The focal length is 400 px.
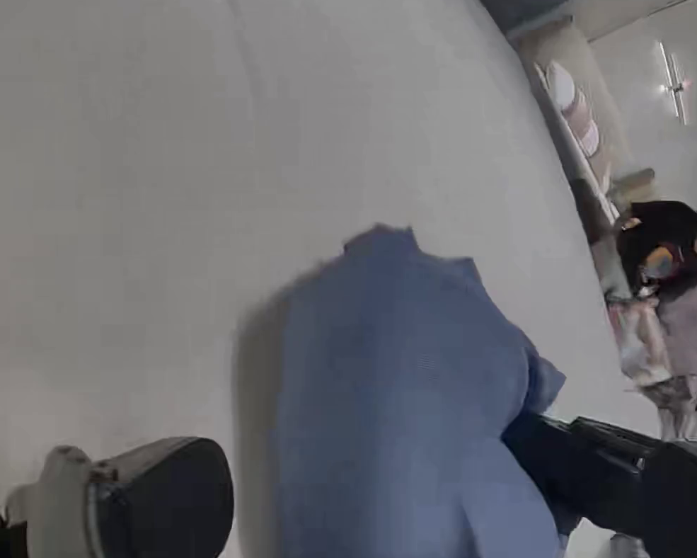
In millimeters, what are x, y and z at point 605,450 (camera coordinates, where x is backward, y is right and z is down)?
(-168, 128, 93)

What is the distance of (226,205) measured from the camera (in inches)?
5.58

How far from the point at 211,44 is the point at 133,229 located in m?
0.095

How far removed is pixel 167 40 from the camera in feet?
0.449

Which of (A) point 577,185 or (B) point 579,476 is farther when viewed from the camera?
(A) point 577,185

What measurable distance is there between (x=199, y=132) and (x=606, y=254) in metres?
1.794

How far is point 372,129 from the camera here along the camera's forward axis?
23.4cm

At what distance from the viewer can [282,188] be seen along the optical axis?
0.165 metres

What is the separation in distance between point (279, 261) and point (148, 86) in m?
0.083

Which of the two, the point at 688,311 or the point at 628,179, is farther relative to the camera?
the point at 688,311

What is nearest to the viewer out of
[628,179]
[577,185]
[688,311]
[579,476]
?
[579,476]

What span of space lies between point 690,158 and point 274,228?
5.222 m

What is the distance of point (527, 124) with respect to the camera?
0.738 m

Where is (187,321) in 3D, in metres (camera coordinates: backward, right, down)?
(-0.121, -0.050, 0.013)

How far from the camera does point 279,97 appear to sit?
0.179 metres

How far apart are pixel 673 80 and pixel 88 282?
4262 millimetres

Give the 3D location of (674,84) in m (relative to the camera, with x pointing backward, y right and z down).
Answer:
(-2.566, 2.930, -1.829)

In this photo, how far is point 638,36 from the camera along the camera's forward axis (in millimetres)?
2273

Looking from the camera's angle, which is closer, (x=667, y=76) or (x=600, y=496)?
(x=600, y=496)

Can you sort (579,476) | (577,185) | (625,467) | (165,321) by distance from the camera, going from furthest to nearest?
(577,185) → (579,476) → (625,467) → (165,321)

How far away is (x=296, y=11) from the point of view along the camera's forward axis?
0.212 m

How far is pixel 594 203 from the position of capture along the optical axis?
176.6 cm

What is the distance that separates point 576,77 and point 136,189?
3.427 metres
